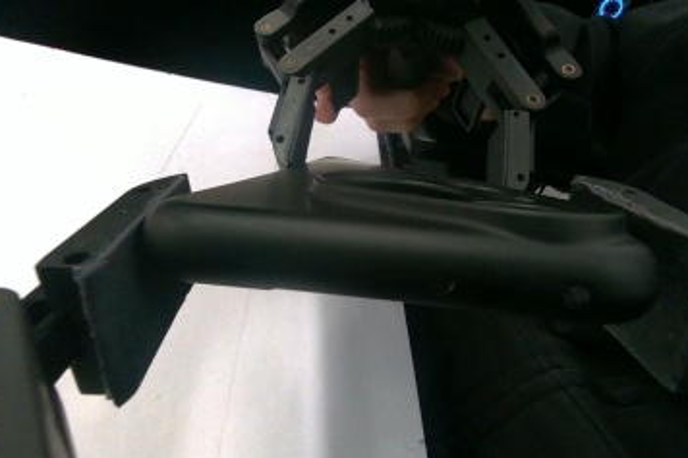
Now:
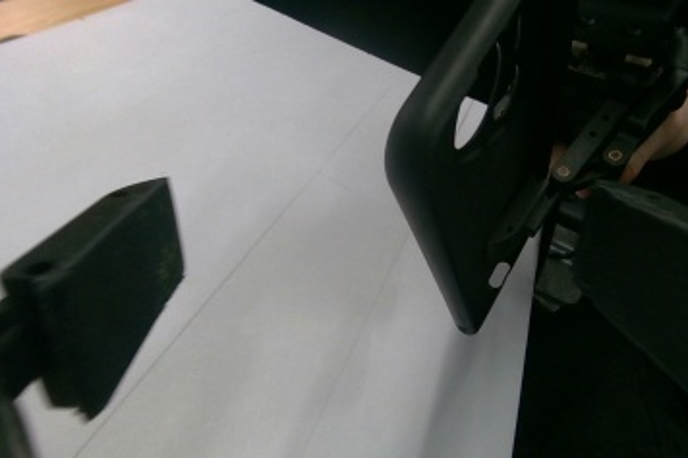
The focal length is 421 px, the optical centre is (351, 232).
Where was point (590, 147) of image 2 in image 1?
moved
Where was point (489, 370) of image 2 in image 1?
[378, 351]
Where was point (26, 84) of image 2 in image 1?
out of view
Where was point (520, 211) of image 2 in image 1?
moved
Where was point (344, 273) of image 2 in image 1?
[200, 308]
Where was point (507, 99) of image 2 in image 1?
moved
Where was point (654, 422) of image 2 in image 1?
[526, 339]
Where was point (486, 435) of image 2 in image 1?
[393, 417]
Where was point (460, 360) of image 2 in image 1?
[348, 352]
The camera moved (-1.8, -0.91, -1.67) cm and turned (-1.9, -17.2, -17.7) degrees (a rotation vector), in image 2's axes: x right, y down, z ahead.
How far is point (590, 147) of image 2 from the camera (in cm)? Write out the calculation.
Match in image 1: it moved, so can't triangulate
Depth by eye ≈ 18.7 cm
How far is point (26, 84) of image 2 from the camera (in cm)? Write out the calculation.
Match in image 1: out of view, so can't triangulate
Depth by eye ≈ 34.2 cm
